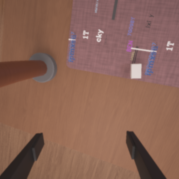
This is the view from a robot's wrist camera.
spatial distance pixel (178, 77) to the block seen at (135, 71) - 0.12 m
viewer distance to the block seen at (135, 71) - 0.34 m
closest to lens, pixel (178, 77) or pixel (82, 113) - pixel (178, 77)
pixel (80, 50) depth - 0.40 m
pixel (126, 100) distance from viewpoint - 0.40 m
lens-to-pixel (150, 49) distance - 0.36 m
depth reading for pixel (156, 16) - 0.34 m
